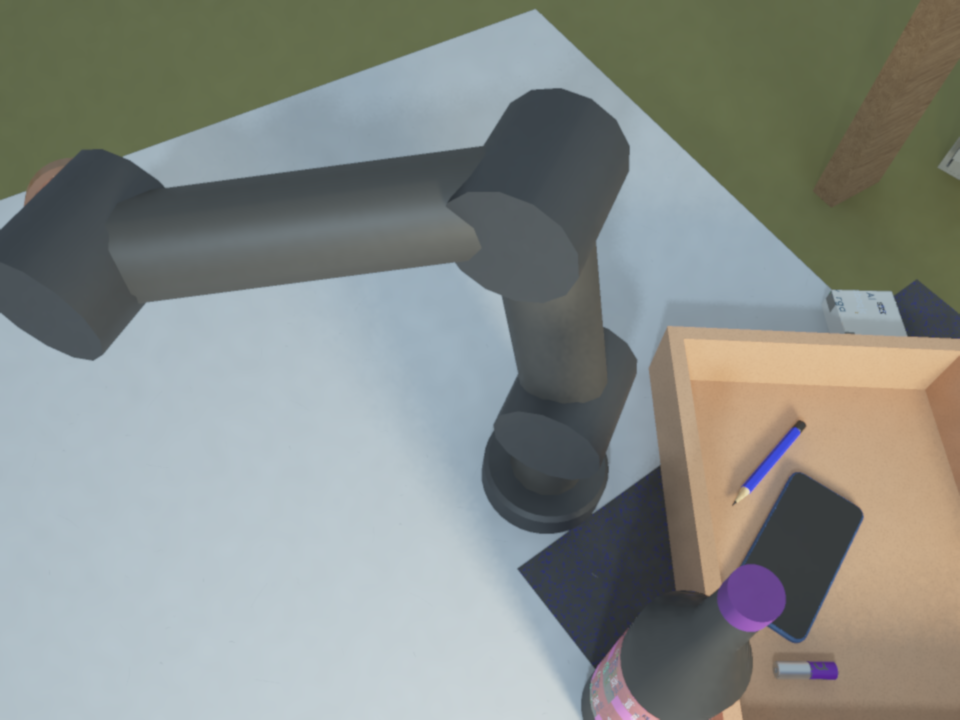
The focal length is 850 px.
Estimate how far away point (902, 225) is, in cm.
222.4
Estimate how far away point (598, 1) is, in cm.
265.3
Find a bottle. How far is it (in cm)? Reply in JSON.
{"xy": [686, 652], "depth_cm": 49.0}
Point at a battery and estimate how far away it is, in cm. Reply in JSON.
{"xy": [805, 670], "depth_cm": 69.7}
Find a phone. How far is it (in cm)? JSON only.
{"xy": [804, 549], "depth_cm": 76.1}
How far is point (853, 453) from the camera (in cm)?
82.8
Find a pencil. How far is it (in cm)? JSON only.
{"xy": [770, 460], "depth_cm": 80.6}
